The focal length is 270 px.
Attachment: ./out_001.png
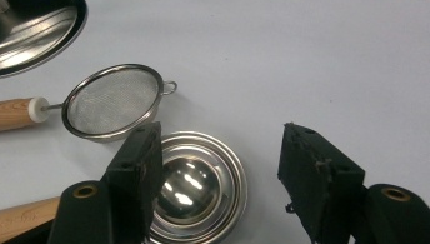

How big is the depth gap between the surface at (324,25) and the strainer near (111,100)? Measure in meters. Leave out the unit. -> 0.071
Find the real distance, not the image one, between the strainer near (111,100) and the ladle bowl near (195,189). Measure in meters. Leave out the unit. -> 0.088
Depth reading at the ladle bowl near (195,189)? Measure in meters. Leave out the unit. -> 0.158
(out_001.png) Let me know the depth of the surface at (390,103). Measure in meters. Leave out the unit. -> 0.212
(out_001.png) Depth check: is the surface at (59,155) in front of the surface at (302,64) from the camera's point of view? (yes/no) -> yes
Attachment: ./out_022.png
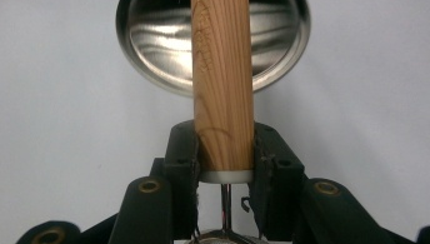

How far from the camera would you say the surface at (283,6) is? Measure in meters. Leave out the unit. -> 0.211
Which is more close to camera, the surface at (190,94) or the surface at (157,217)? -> surface at (157,217)
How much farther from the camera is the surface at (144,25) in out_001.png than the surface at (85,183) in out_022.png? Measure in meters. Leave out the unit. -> 0.101
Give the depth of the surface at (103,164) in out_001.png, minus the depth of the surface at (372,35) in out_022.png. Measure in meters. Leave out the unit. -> -0.034
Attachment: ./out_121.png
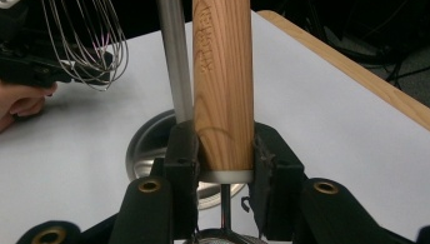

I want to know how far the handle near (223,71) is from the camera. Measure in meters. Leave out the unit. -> 0.097
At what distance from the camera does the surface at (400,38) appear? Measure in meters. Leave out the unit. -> 1.372
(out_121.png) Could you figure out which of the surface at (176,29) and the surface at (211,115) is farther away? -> surface at (176,29)
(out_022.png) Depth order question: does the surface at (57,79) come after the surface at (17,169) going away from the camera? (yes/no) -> yes
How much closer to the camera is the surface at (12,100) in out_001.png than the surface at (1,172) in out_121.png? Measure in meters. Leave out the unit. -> 0.118
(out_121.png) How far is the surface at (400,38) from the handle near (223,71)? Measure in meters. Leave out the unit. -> 1.594
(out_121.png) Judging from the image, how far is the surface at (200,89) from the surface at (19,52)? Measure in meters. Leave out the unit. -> 0.275
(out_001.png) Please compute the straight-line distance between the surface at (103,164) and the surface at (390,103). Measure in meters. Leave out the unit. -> 0.213
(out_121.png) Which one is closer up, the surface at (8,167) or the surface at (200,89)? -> surface at (200,89)
